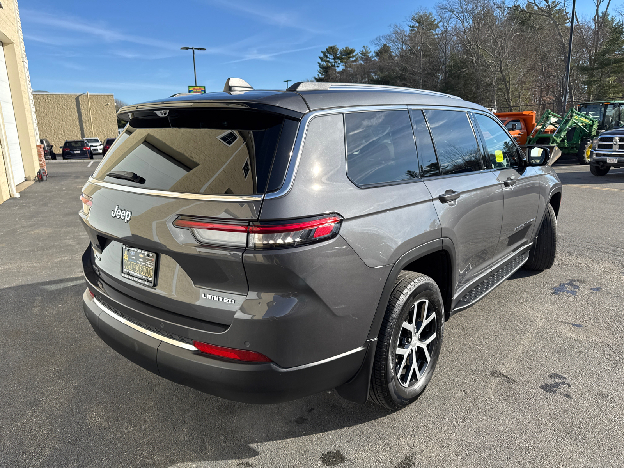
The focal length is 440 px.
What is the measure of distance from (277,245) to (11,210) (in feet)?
35.0

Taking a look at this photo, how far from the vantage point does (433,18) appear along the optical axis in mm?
58312

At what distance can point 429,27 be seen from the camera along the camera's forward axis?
55.0 meters

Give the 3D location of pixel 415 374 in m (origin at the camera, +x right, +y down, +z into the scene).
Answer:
(0.64, 0.88, 2.74)

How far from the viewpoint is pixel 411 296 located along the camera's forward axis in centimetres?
252

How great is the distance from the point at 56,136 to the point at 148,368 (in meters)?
57.8

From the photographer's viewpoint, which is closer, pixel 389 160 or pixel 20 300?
pixel 389 160

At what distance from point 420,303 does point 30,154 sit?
18.5m

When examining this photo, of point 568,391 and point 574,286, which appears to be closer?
point 568,391

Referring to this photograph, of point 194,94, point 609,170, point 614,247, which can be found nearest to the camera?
point 194,94

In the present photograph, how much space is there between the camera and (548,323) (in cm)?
381

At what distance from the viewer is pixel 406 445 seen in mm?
2395

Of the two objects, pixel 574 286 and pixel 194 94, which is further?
pixel 574 286

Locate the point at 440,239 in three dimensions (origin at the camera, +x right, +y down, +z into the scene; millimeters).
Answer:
(804, 35, 2748)

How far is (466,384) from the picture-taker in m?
2.93

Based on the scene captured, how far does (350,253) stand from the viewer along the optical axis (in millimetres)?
2098

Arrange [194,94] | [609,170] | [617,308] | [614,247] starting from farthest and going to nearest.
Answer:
[609,170]
[614,247]
[617,308]
[194,94]

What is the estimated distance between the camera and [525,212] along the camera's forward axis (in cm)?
411

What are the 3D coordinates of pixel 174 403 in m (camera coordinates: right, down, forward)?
(-0.87, 1.08, 2.78)

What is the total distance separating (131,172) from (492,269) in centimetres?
292

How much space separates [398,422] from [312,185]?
1.54 metres

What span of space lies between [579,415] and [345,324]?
1613mm

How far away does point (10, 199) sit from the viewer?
1196 centimetres
